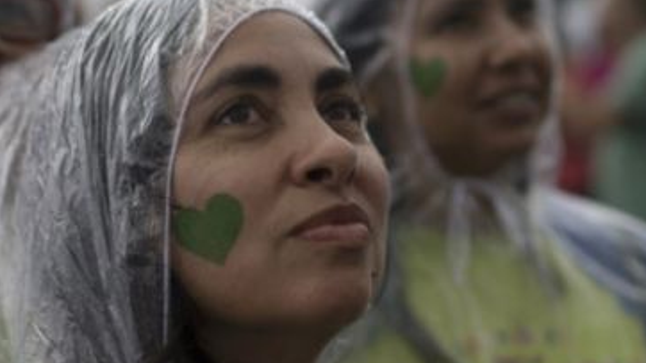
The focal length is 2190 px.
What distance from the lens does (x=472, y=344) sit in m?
3.39

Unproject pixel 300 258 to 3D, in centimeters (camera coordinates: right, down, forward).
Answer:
(-2, 8, 218)

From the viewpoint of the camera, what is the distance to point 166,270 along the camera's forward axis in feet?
7.16

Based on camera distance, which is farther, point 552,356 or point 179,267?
point 552,356

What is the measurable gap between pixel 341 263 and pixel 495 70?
1378 mm

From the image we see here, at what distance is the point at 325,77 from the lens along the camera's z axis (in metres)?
2.29

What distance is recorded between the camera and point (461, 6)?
11.6 ft

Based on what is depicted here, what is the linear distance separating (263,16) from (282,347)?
1.14ft

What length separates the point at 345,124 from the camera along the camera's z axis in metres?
2.32

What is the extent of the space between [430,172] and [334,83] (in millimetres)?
1248

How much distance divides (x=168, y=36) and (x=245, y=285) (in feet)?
0.89

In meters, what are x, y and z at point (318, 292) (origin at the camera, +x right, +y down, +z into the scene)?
(0.00, 0.11, 2.17)

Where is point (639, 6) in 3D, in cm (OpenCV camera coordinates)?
(111, -61, 769)

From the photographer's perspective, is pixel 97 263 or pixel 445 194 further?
pixel 445 194

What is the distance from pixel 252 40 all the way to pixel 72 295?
1.05ft

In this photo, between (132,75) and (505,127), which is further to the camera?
(505,127)

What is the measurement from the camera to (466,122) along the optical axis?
3543mm

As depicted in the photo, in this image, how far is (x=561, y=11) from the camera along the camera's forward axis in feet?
32.2

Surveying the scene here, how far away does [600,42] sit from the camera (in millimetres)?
8426

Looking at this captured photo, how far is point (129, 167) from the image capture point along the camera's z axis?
7.21 ft

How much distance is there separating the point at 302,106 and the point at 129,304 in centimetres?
27
